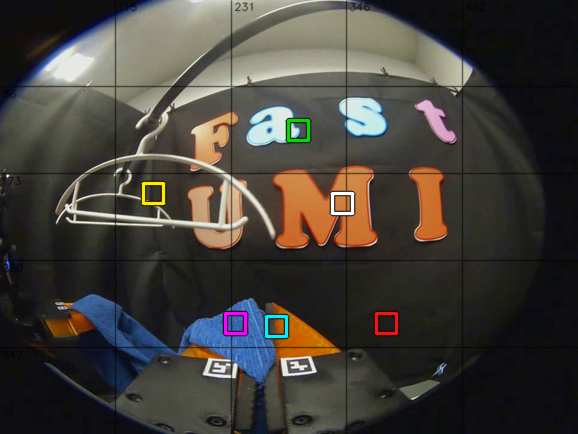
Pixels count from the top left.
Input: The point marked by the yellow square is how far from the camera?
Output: approx. 92.4cm
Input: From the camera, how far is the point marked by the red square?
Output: approx. 57.8cm
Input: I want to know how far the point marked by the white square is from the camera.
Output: approx. 68.0cm
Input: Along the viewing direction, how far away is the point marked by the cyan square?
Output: approx. 9.8cm
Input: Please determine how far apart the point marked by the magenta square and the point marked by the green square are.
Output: approx. 82.9cm
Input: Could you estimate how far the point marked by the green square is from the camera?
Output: approx. 75.6cm
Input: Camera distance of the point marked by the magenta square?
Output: approx. 9.3cm
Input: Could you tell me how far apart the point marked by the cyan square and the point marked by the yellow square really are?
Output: approx. 116.4cm
